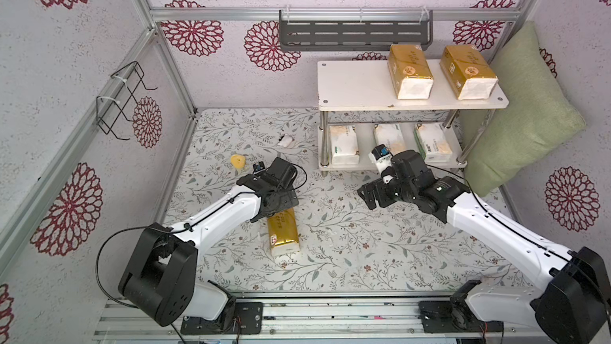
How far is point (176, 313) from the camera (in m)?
0.45
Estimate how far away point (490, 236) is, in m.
0.50
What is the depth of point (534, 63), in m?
0.83
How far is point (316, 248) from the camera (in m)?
0.88
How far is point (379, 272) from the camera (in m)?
0.83
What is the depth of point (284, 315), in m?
0.77
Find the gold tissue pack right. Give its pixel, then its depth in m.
(470, 76), 0.721 m
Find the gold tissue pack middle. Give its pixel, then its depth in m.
(411, 72), 0.727 m
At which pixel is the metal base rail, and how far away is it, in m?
(376, 320), 0.765 m
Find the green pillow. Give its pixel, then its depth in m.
(540, 114), 0.741 m
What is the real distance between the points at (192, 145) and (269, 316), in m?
0.67
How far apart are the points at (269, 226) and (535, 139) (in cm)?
75.0
